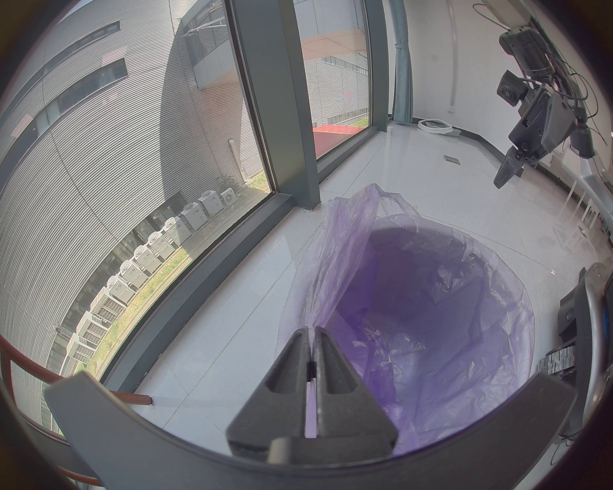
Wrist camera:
The actual distance between the point at (444, 159) and the point at (182, 186) is close to 1429 millimetres.
In camera coordinates, the point at (170, 171) has a depth of 309 millimetres.
Depth-wise, of the point at (360, 96) and the point at (382, 137), the nearer is the point at (360, 96).
Judging by eye, the point at (361, 122) is 1159 millimetres from the camera.
As the crow flies, the point at (360, 96) to the point at (365, 143) is 420 millimetres.
In camera coordinates, the point at (182, 186) has a depth of 349 millimetres.
